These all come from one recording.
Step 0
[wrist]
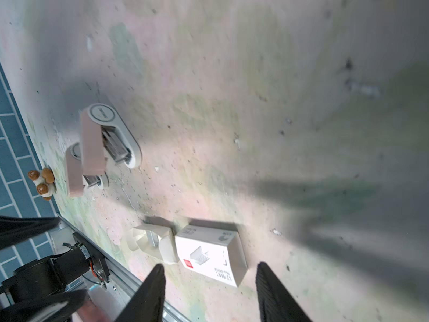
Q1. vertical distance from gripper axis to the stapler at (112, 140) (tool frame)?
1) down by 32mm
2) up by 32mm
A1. 2)

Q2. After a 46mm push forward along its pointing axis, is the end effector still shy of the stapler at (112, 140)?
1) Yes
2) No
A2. 1)

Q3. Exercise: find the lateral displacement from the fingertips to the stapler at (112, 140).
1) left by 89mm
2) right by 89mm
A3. 1)

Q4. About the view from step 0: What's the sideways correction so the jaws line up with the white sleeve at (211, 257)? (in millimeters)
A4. right by 3mm

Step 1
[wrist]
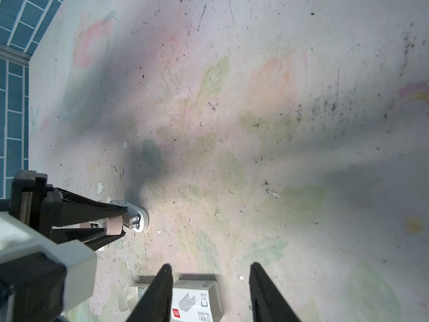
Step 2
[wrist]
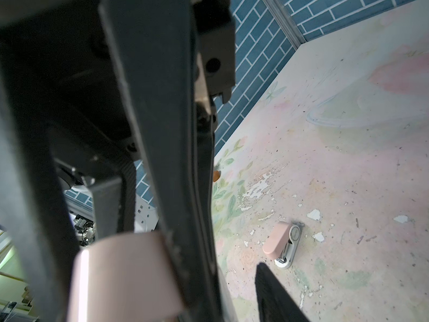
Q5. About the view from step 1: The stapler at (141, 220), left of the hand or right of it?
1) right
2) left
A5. 2)

